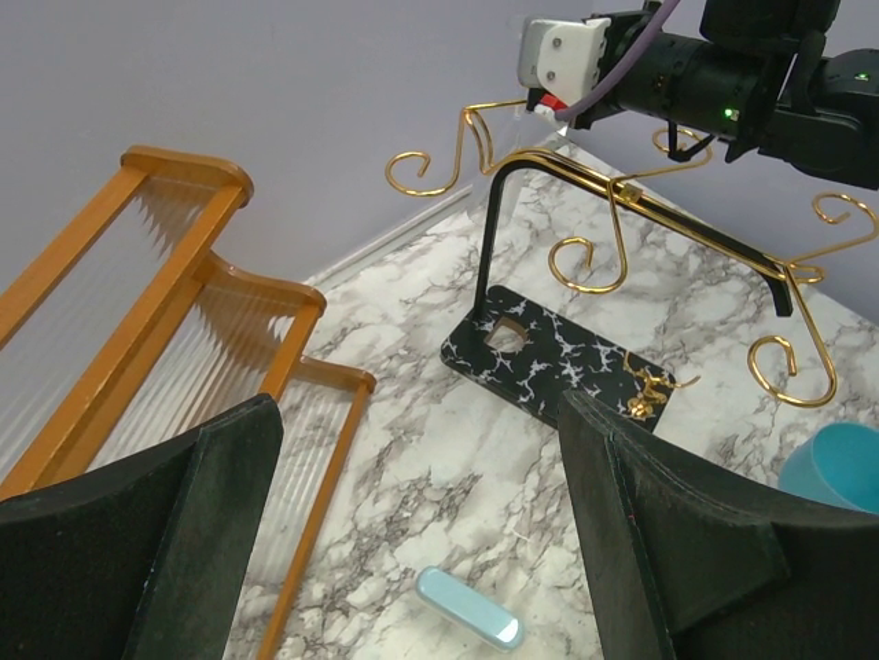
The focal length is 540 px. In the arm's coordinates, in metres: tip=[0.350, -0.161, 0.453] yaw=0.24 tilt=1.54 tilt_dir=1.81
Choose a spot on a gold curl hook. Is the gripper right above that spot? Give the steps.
Gold curl hook: pixel (629, 193)
Going straight down, the gripper lands at: (424, 652)
Gap right in the picture ≈ 0.164 m
Gap up in the picture ≈ 0.285 m
Picture right, in the arm's axes = (cos(yaw), sin(yaw)) = (cos(0.24), sin(0.24)) = (0.971, 0.238)
Picture up, in the arm's axes = (-sin(yaw), cos(yaw)) = (-0.238, 0.971)
Move = gap right × picture right + gap up × picture up = 0.164 × (0.971, 0.238) + 0.285 × (-0.238, 0.971) = (0.091, 0.316) m
Goal = tip + move = (0.350, -0.161) + (0.091, 0.316) = (0.441, 0.155) m
Length of the move = √(0.091² + 0.316²) = 0.329 m
Lined up (within 0.02 m)? 0.329 ≥ 0.02, so no
